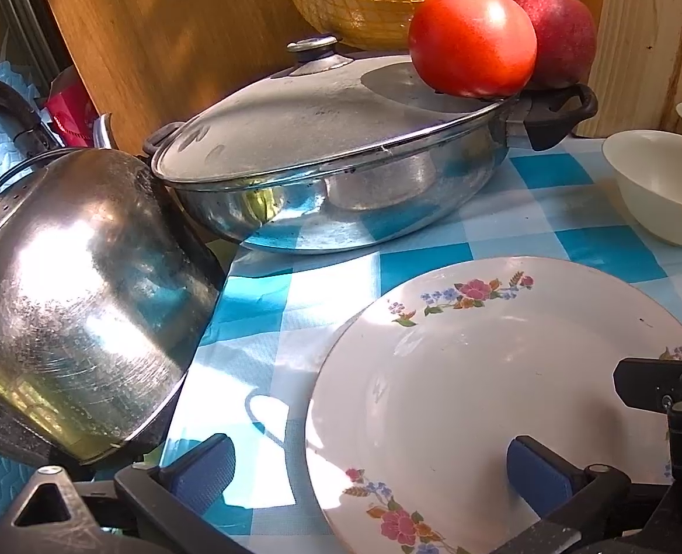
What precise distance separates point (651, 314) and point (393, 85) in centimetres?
17.8

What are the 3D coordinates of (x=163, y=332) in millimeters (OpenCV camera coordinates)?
(-116, 33, 266)

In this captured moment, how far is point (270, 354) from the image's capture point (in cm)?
22.1

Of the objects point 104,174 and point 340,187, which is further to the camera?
point 104,174

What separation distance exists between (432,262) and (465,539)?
0.16 metres

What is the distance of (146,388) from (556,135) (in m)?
0.29

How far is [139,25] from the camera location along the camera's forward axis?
0.38 meters

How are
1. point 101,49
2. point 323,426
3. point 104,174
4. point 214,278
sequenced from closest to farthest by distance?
1. point 323,426
2. point 104,174
3. point 214,278
4. point 101,49

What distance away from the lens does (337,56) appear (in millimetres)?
271

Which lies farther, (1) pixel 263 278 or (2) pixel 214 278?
(2) pixel 214 278

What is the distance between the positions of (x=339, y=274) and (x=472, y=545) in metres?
0.17

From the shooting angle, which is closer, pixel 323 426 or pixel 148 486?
pixel 148 486

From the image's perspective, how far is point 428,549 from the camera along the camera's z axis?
0.12m

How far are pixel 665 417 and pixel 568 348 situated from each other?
0.178 ft

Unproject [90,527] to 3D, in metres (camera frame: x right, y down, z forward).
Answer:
(-0.046, 0.043, 0.059)

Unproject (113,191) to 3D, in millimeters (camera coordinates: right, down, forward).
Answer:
(-143, -58, 246)

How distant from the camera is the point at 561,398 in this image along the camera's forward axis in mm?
153

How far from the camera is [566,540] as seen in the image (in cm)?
5.6

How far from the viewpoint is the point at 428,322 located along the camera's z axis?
0.651ft

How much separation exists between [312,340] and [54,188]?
191 millimetres

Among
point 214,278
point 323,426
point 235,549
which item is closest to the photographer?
point 235,549

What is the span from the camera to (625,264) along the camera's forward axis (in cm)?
20.9

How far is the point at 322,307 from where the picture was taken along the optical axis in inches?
9.44
